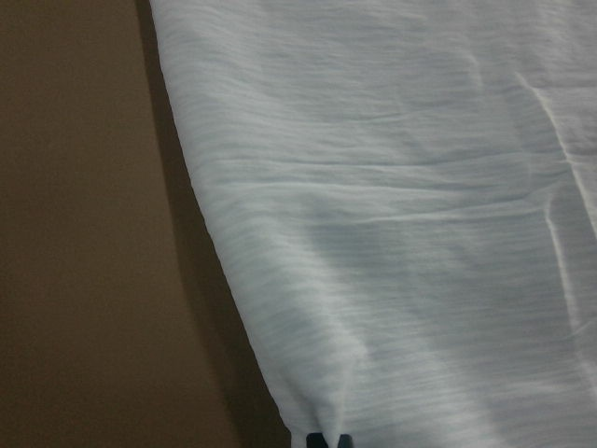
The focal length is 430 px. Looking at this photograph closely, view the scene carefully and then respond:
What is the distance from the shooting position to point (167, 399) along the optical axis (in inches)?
6.89

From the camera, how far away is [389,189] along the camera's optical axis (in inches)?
8.28

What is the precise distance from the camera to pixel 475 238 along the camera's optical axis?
0.696ft

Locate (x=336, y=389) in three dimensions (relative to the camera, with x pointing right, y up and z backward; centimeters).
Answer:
(1.4, -6.0, -16.0)

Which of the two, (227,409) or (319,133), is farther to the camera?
(319,133)

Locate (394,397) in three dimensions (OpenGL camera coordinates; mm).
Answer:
(40, -73, -185)

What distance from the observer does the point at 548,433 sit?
0.194 m

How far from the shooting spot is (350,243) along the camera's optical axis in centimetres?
20.0

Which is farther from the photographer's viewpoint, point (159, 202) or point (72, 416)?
point (159, 202)

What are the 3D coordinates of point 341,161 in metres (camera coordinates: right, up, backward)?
(0.021, 0.032, -0.209)

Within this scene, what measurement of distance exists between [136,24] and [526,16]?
0.714ft

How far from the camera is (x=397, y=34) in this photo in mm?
235

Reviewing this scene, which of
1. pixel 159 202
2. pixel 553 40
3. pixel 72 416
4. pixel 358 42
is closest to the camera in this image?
pixel 72 416

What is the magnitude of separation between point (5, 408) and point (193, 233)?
0.321 ft

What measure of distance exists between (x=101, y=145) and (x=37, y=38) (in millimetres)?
63

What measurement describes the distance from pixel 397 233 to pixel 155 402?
0.421 ft

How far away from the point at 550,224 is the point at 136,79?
21.7cm

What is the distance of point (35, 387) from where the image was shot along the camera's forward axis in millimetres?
169

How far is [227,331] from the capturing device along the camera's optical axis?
185 millimetres

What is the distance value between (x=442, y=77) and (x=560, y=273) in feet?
0.385

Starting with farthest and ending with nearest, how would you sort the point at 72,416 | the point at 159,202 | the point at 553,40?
the point at 553,40 > the point at 159,202 > the point at 72,416

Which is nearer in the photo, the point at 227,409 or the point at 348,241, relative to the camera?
the point at 227,409

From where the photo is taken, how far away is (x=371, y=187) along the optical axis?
209mm
